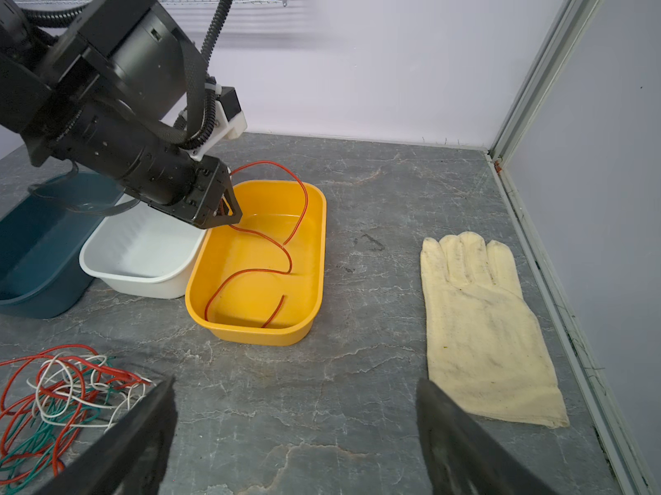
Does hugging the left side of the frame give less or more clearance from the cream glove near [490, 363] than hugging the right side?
more
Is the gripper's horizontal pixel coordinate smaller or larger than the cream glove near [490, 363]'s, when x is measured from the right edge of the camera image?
larger
